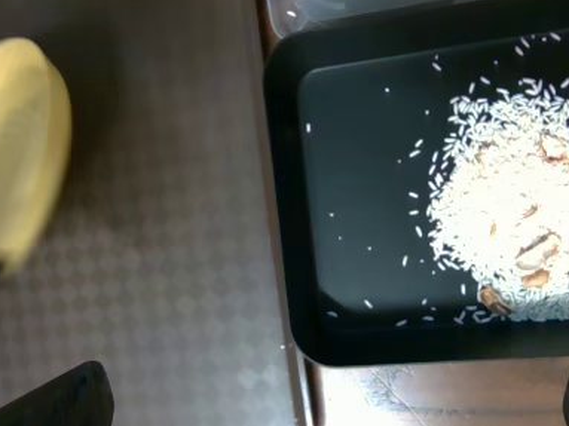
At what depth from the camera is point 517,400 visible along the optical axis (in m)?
0.274

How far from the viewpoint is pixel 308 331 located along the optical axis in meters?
0.286

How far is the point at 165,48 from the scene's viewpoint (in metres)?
0.328

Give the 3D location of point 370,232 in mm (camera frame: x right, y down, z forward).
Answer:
(53, 12, 293)

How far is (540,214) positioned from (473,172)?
1.75 inches

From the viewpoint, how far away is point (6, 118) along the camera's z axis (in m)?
0.305

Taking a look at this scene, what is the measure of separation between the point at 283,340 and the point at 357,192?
0.107 metres

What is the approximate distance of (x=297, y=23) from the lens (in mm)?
288

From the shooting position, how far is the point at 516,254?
0.876 ft

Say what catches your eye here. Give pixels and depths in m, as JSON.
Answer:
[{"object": "brown serving tray", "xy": [155, 184], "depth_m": 0.332}, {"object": "black tray", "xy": [348, 184], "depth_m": 0.297}]

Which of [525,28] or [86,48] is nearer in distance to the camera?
[525,28]

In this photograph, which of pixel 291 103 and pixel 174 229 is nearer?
pixel 291 103

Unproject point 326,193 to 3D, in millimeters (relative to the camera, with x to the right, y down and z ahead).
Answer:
(26, -12, 301)

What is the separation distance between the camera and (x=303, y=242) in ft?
0.980

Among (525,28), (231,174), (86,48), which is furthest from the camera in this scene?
(86,48)

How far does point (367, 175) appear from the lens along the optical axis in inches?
11.54

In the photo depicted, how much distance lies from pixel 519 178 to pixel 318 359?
0.154m

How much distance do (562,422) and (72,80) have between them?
38.5 cm
